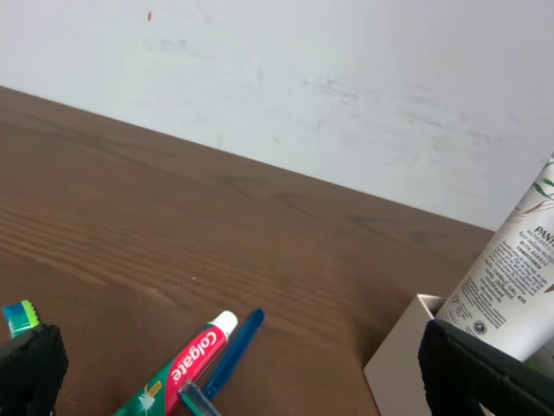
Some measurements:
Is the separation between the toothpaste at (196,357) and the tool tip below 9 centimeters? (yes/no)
no
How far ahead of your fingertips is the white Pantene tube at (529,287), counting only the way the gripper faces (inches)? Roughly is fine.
4 inches forward.
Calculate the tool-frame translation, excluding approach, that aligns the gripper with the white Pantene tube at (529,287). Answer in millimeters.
It's 162 millimeters to the right and 55 millimeters down.
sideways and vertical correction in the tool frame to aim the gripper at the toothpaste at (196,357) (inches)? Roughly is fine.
The in-plane displacement from the gripper axis to the toothpaste at (196,357) amounts to 1 inch to the left and 5 inches down.
